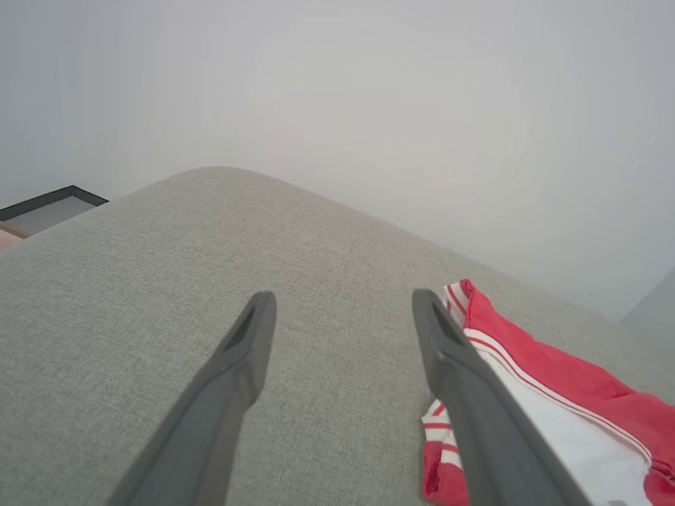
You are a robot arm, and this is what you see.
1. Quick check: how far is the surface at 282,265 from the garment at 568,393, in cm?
roughly 27.0 centimetres
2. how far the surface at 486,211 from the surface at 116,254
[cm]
roughly 58.1 centimetres
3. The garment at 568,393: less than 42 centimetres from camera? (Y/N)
Y
